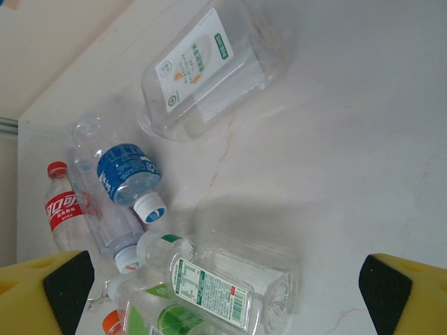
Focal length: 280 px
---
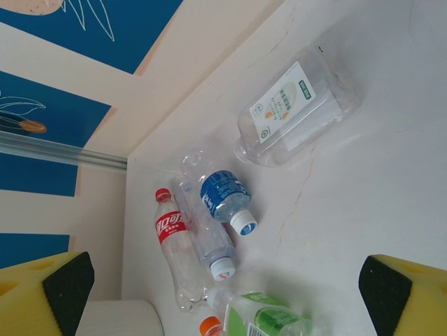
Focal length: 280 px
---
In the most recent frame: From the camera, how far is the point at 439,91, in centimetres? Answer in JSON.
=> {"answer_cm": 24.4}
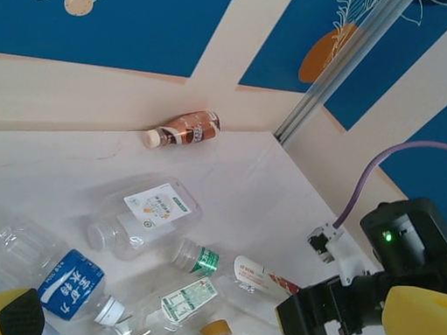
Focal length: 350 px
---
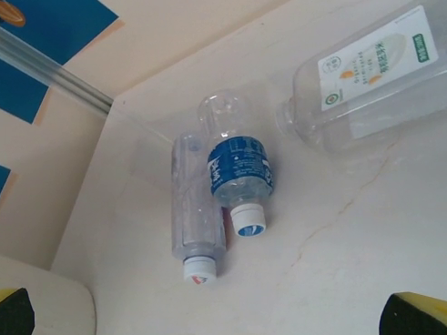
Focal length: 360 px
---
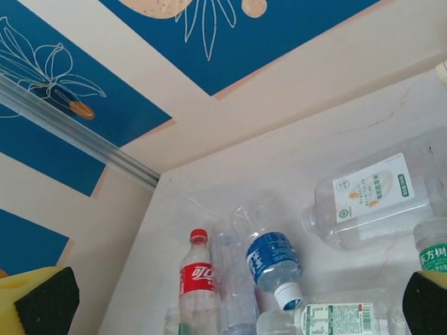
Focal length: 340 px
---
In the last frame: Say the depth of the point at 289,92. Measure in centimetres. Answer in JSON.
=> {"answer_cm": 56.3}
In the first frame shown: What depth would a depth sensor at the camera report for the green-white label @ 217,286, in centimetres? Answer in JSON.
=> {"answer_cm": 20.2}
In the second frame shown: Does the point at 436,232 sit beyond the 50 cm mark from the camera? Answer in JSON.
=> {"answer": false}
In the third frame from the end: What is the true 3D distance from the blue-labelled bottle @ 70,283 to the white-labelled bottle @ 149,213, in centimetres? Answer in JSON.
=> {"answer_cm": 14.8}
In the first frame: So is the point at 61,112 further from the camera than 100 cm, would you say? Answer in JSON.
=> {"answer": false}
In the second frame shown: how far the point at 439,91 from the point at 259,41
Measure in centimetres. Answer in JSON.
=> {"answer_cm": 28.6}
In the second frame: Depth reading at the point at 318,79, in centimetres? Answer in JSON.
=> {"answer_cm": 28.7}
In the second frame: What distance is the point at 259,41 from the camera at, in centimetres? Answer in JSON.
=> {"answer_cm": 45.4}
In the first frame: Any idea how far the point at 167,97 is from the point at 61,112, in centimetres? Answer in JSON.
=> {"answer_cm": 37.4}
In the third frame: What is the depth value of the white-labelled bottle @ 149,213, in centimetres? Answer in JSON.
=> {"answer_cm": 46.9}
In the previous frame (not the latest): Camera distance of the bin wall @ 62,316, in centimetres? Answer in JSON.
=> {"answer_cm": 44.3}
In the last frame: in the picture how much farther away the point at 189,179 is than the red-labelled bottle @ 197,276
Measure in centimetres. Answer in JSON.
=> {"answer_cm": 29.6}
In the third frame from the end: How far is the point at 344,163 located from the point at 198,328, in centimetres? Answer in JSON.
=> {"answer_cm": 60.4}
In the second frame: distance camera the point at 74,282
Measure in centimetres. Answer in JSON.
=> {"answer_cm": 8.5}
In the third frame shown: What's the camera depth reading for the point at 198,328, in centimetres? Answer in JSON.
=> {"answer_cm": 40.4}
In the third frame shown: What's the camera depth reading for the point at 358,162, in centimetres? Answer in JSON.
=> {"answer_cm": 84.2}
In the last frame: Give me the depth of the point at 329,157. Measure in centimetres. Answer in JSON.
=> {"answer_cm": 49.9}
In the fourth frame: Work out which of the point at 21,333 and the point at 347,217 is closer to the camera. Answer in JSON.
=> {"answer": "point at 21,333"}
